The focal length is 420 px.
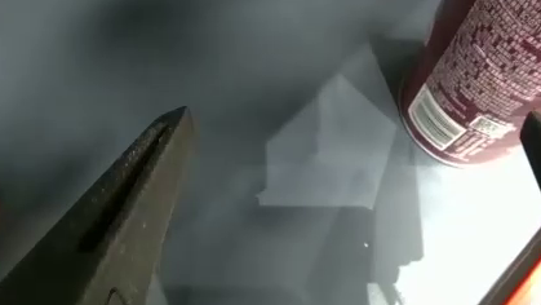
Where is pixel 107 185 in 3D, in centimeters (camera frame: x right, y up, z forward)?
(-3.5, -0.7, 9.6)

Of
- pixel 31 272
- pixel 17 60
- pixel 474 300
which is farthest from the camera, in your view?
pixel 17 60

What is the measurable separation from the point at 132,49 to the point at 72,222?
0.157m

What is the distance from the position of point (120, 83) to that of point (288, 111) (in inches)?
3.40

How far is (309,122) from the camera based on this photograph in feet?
0.679

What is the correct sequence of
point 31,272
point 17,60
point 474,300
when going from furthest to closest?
point 17,60 > point 474,300 > point 31,272

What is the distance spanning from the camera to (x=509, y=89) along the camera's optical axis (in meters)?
0.114

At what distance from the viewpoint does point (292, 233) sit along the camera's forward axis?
19.6cm

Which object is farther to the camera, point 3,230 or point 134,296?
point 3,230

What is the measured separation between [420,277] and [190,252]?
10.6cm

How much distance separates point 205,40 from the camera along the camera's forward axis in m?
0.223

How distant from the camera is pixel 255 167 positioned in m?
0.205

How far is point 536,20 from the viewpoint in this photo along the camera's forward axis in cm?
8.7

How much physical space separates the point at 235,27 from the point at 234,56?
0.016m

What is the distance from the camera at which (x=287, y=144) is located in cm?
20.6

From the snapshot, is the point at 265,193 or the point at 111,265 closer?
the point at 111,265

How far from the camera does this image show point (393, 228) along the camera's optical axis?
0.627ft

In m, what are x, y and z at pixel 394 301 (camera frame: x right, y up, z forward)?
(0.056, -0.067, 0.184)

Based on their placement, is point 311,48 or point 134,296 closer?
point 134,296

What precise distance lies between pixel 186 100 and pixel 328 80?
0.236 feet

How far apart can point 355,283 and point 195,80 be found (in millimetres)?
126

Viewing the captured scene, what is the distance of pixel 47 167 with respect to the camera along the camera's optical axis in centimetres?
21.6

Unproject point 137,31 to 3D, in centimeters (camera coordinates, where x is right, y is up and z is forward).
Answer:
(-6.8, 6.3, 22.8)
